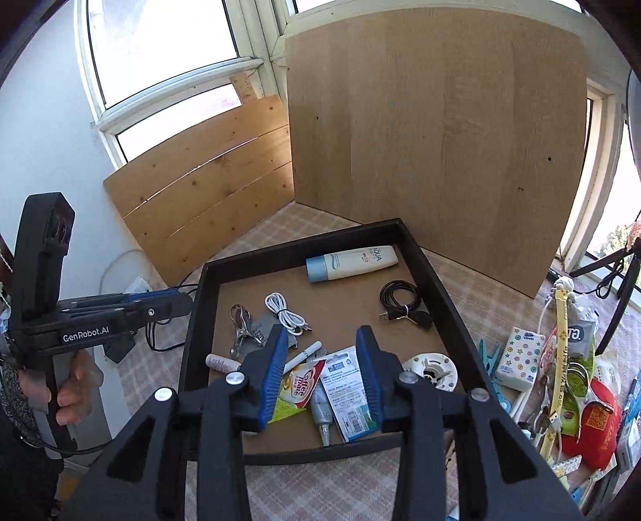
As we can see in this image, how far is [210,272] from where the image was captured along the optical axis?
402 mm

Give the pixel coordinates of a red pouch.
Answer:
(597, 425)

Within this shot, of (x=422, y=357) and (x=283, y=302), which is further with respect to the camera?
(x=283, y=302)

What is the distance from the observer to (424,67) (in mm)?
240

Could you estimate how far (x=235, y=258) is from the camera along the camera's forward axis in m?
0.398

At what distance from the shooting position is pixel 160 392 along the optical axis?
6.3 centimetres

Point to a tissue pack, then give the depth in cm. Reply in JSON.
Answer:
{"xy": [521, 356], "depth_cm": 20.3}

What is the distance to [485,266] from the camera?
0.325 metres

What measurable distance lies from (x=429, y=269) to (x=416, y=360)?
0.435ft

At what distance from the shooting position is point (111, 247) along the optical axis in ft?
1.205

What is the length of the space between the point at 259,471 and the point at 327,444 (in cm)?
8.9

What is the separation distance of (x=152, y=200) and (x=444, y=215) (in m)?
0.525

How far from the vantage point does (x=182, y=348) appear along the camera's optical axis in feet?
1.123

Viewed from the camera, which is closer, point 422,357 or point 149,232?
point 422,357

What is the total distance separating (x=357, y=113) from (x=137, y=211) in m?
0.447

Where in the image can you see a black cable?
[402, 304]

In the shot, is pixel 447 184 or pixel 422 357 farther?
pixel 447 184

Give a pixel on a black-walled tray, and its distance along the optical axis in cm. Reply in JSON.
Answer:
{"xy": [428, 276], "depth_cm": 30.5}

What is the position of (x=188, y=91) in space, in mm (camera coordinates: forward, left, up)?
(382, 292, 386)

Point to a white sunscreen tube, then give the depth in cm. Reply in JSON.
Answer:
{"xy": [353, 263], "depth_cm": 36.8}

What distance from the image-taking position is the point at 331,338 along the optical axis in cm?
31.3

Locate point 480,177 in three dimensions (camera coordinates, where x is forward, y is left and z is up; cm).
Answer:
(27.4, -22.0, 12.5)

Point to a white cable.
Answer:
(287, 310)
